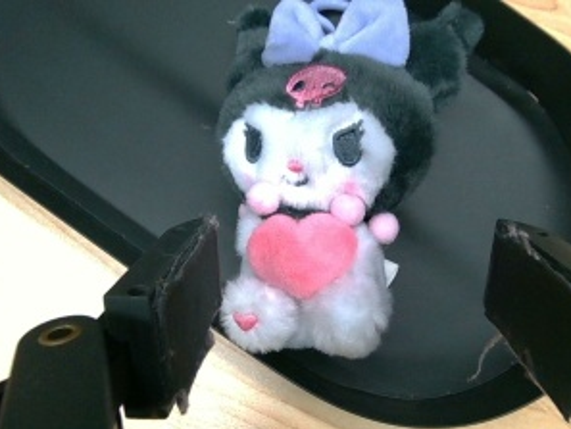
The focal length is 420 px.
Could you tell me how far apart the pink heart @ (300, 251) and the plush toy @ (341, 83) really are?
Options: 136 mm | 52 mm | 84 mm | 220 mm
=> 52 mm
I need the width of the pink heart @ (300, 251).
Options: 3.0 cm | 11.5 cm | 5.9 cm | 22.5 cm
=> 3.0 cm
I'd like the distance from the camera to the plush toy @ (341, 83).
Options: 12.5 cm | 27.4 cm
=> 12.5 cm
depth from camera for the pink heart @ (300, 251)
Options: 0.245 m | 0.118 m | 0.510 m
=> 0.118 m
